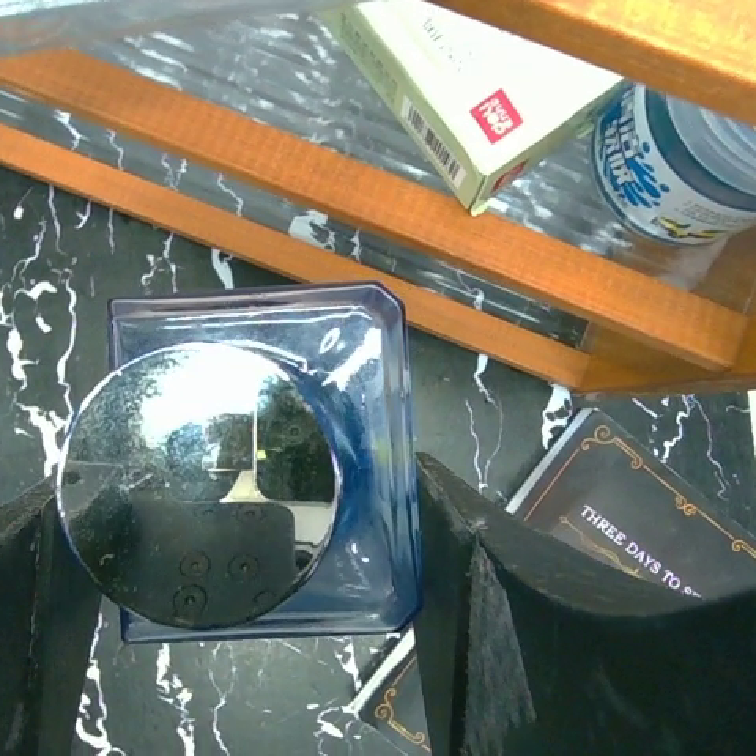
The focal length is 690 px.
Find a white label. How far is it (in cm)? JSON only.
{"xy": [452, 172], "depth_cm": 22.2}
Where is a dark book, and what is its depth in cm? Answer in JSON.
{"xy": [600, 496], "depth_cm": 36.8}
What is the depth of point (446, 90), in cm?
20.3
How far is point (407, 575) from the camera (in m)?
0.123
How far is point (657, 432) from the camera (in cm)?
38.2
